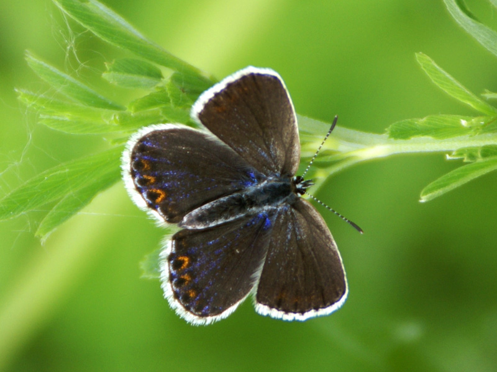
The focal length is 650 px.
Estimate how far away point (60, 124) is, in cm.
7.2
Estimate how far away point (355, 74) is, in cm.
9.9
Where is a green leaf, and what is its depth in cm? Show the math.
Pixel: (71, 115)
Edge pixels: (17, 97), (128, 130)
Apparent size = √((128 - 17)² + (130 - 97)²) = 116 px
Real size ≈ 1.2 cm
Distance from the camera = focal length · real size / apparent size = 650 · 1.2 / 116 = 6.7 cm
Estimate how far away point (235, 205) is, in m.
0.077
